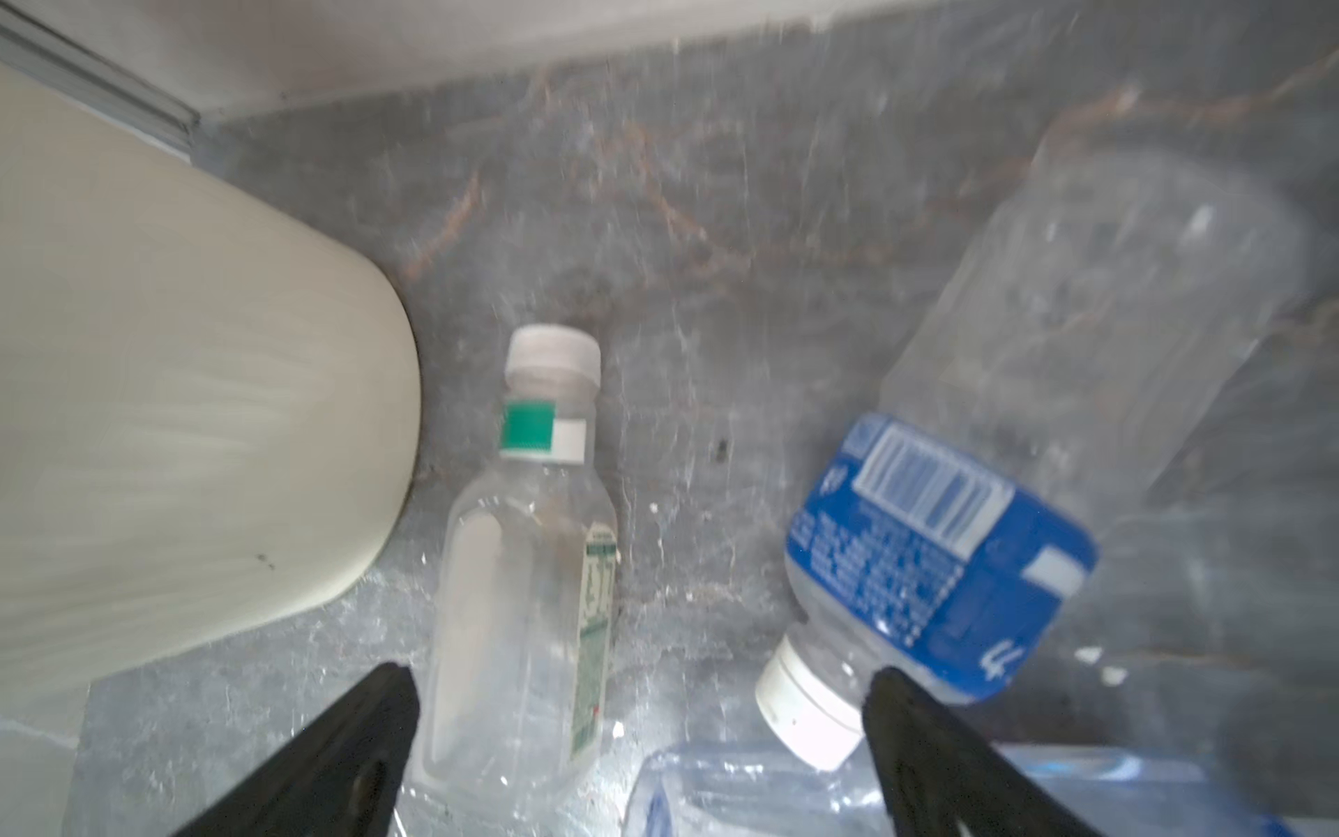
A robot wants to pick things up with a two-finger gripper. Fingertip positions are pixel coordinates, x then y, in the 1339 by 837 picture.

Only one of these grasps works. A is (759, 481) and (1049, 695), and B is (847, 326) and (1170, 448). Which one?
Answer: A

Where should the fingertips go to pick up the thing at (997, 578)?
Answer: [[758, 507], [1011, 705]]

